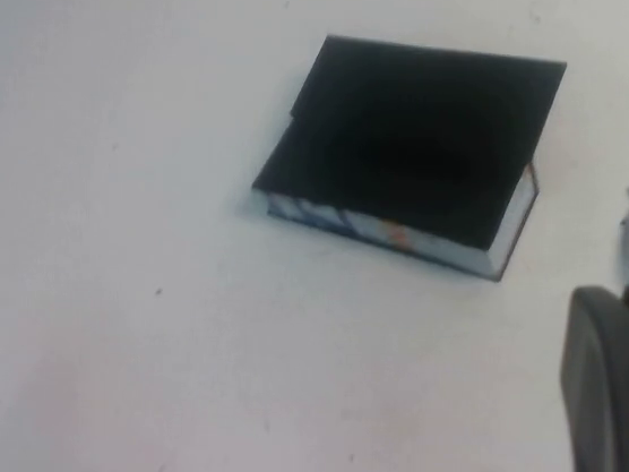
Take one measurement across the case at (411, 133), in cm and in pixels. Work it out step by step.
Real size ≈ 13.0 cm
Edges: (378, 244), (437, 49)
Size in the image = √((437 - 378)² + (244 - 49)²) = 204 px
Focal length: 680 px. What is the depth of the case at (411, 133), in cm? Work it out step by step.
Depth = focal length × real size / size in the image = 680 × 13.0 / 204 = 43.3 cm
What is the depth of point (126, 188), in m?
0.555
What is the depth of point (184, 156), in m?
0.548
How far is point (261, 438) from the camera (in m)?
0.395
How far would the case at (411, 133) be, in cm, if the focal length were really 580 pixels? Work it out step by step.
Depth = focal length × real size / size in the image = 580 × 13.0 / 204 = 37.0 cm
